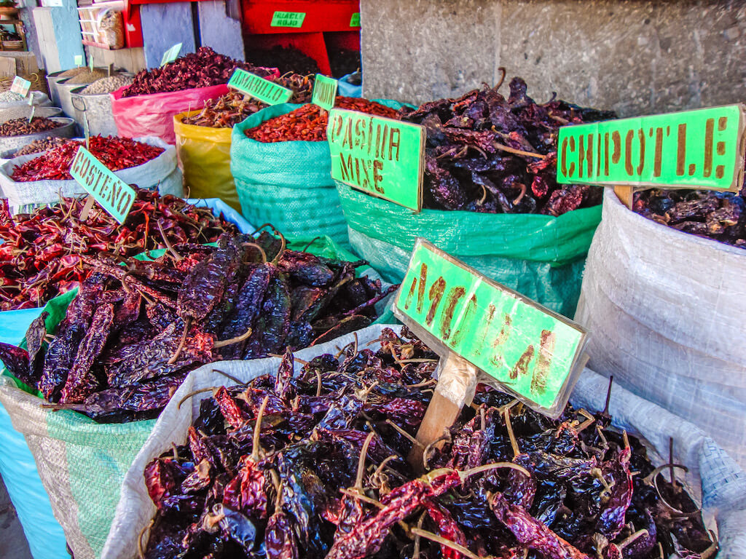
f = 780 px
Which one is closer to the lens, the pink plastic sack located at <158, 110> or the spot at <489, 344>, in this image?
the spot at <489, 344>
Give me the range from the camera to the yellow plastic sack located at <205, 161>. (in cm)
221.8 cm
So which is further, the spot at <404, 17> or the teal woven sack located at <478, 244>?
the spot at <404, 17>
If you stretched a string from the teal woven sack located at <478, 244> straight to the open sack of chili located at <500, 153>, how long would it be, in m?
0.193 m
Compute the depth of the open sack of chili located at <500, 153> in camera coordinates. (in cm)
152.9 cm
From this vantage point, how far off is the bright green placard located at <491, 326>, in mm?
1014 mm
